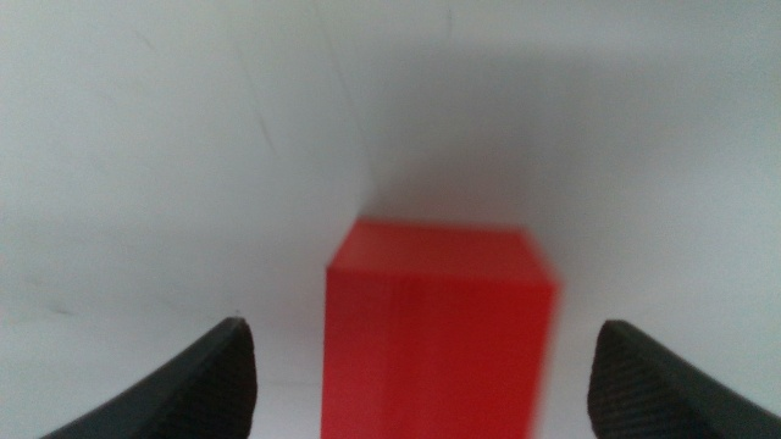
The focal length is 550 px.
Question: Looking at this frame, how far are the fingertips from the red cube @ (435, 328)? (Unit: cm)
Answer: 1.6 cm

